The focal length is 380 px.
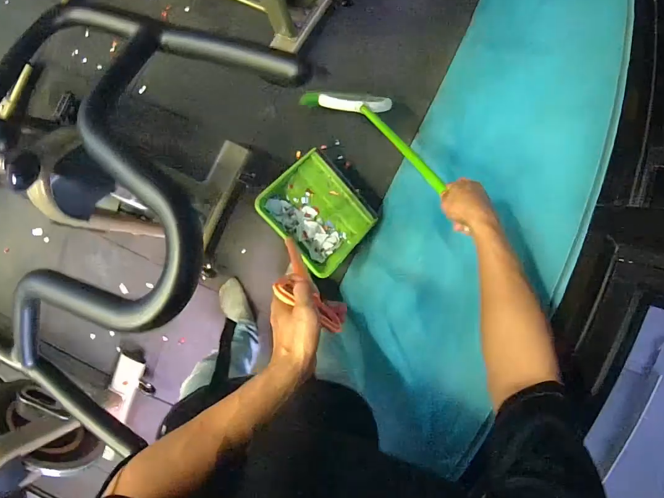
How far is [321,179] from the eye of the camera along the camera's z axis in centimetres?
121.1

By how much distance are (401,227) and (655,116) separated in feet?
2.416

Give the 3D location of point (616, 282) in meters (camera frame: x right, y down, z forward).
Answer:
(0.398, 0.035, 0.422)

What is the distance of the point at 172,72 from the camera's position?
3.933 feet

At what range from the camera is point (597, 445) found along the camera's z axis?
112.1cm

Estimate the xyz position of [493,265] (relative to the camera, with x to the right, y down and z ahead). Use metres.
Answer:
(0.196, 0.017, 0.435)

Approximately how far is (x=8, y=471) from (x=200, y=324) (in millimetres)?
845

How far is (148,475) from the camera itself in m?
0.273

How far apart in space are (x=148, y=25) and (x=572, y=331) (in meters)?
0.654

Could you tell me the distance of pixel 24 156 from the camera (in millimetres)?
364

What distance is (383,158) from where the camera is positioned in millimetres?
1359

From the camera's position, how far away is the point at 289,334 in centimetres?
39.3

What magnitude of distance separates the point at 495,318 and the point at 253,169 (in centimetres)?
98.3

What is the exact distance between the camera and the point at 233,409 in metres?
0.350

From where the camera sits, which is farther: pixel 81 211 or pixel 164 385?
pixel 164 385

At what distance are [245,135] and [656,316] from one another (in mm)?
1725

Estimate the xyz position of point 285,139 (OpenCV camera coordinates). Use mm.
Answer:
(-153, -372, 1245)

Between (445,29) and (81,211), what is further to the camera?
(445,29)

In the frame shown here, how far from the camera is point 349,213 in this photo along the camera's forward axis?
48.64 inches

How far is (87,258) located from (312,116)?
0.959 metres
